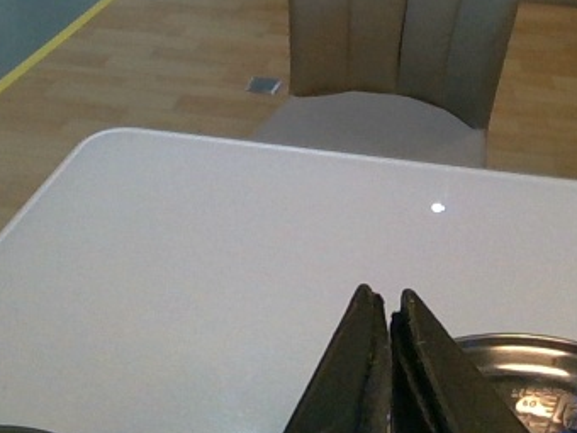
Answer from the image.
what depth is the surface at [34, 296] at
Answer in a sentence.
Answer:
The camera is separated from the surface at [34, 296] by 59.5 centimeters.
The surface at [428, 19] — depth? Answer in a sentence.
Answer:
In camera coordinates, the surface at [428, 19] has a depth of 130.2 centimeters.
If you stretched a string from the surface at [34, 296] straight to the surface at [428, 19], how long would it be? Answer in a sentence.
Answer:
The straight-line distance between the surface at [34, 296] and the surface at [428, 19] is 97.5 centimeters.
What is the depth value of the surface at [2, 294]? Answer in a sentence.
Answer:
The surface at [2, 294] appears at a camera distance of 59.5 centimeters.
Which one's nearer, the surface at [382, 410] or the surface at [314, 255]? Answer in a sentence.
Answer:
In the depth comparison of the surface at [382, 410] and the surface at [314, 255], the closer one is the surface at [382, 410].
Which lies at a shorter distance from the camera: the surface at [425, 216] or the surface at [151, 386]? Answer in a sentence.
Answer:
Depth-wise, of the surface at [425, 216] and the surface at [151, 386], the nearer is the surface at [151, 386].
